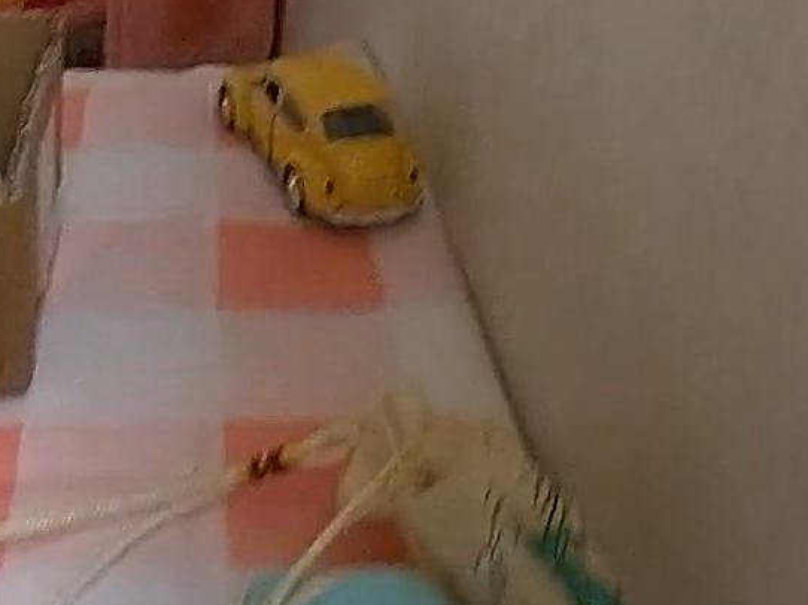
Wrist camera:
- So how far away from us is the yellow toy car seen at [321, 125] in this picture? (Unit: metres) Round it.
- 0.39 m
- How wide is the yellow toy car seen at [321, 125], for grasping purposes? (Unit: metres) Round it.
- 0.05 m
